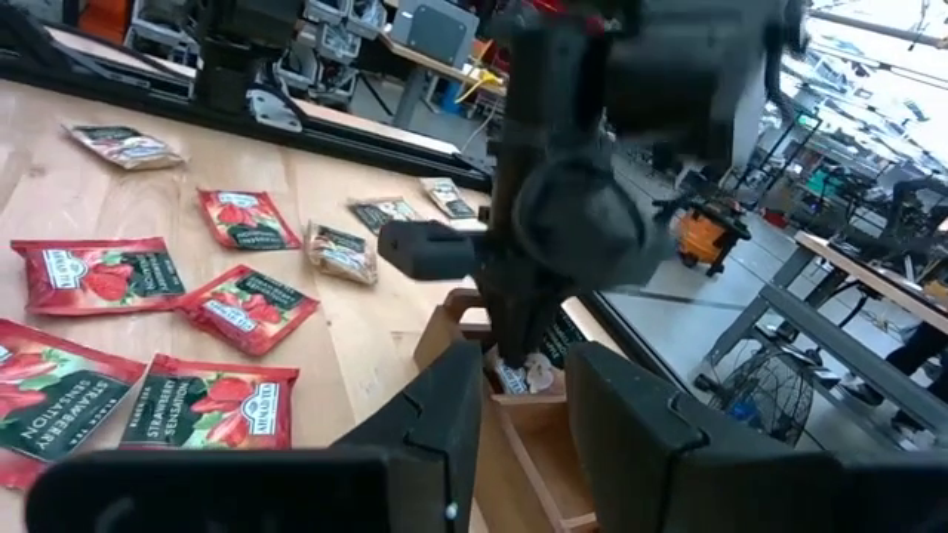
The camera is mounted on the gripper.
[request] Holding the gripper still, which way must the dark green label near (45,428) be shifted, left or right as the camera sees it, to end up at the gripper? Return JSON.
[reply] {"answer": "right"}
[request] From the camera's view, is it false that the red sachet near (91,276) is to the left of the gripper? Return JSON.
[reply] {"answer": "no"}
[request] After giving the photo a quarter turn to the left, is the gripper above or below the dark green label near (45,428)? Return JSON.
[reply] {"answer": "above"}
